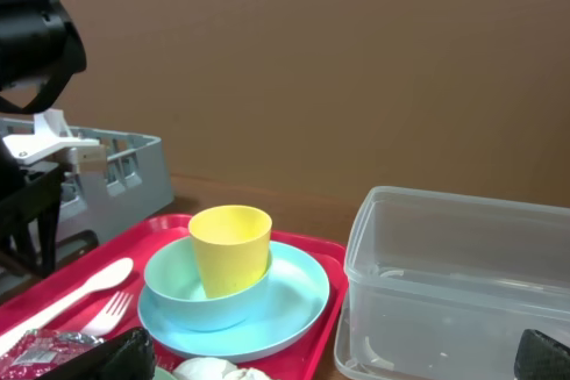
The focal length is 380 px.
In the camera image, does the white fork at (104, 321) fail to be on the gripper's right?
Yes.
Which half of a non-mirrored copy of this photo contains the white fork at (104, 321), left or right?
Left.
